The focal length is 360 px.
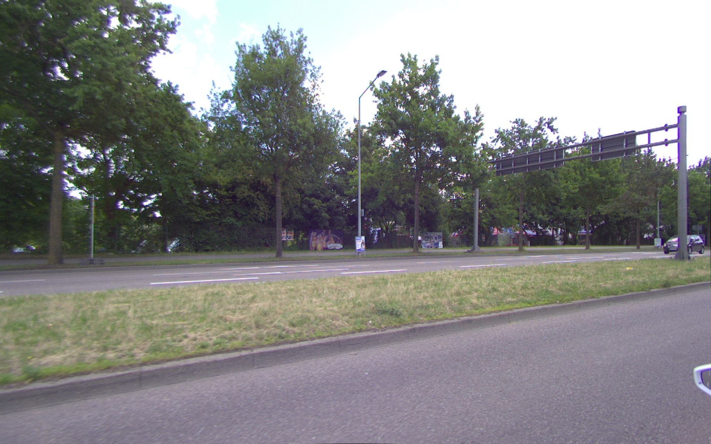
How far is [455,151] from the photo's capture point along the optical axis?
69.9ft

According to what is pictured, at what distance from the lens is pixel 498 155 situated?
104 feet

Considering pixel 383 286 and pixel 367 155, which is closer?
pixel 383 286

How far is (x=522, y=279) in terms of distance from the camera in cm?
856

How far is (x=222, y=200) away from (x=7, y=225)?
11.3 metres

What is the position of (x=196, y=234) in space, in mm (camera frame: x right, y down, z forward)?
(-10398, 605, 23404)

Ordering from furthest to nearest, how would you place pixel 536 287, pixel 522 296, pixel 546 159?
1. pixel 546 159
2. pixel 536 287
3. pixel 522 296

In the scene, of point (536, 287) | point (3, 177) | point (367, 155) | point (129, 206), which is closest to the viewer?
point (536, 287)

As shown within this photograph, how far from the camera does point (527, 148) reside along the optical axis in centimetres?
2892

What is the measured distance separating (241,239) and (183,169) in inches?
331

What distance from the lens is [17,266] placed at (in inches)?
530

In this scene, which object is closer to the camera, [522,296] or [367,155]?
[522,296]

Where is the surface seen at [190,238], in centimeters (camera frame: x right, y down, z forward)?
(-1077, 83, 2342)

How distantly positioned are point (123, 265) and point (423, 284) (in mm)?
13230

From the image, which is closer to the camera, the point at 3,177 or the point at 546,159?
the point at 3,177

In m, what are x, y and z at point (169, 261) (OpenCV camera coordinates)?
(-8.27, 1.53, 15.97)

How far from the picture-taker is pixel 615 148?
1968 cm

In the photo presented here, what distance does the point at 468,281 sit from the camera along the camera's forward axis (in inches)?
313

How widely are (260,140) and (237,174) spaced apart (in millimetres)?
6061

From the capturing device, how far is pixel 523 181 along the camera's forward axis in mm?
29868

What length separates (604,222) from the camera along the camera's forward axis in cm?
5264

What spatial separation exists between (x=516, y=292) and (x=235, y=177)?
22681 millimetres

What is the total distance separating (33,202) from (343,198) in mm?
19173
